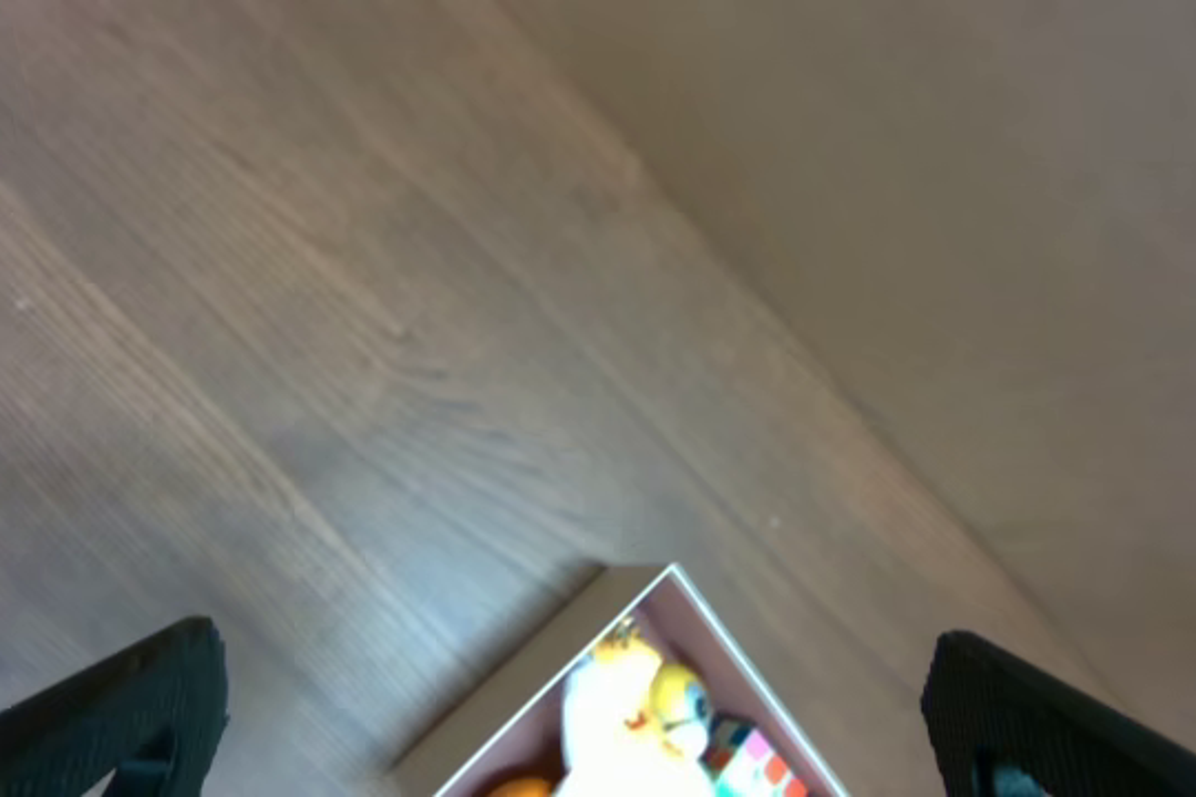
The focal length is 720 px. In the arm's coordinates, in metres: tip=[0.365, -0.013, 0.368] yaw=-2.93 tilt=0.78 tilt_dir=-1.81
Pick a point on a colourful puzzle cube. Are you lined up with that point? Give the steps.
Colourful puzzle cube: at (734, 764)
Where the gripper would land if it went straight down: (332, 583)
Gap right in the image ≈ 0.242 m
Gap up in the image ≈ -0.109 m
Image right, in the arm's axes = (cos(yaw), sin(yaw)) = (cos(-2.93), sin(-2.93)) = (-0.978, -0.210)
Image up, in the arm's axes = (-sin(yaw), cos(yaw)) = (0.210, -0.978)
Move = gap right × image right + gap up × image up = 0.242 × (-0.978, -0.210) + (-0.109) × (0.210, -0.978) = (-0.260, 0.056) m
New position = tip + move = (0.365, -0.013) + (-0.260, 0.056) = (0.105, 0.043) m
Length of the move = √((-0.260)² + 0.056²) = 0.266 m
Lined up (within 0.02 m)? 0.266 ≥ 0.02, so no
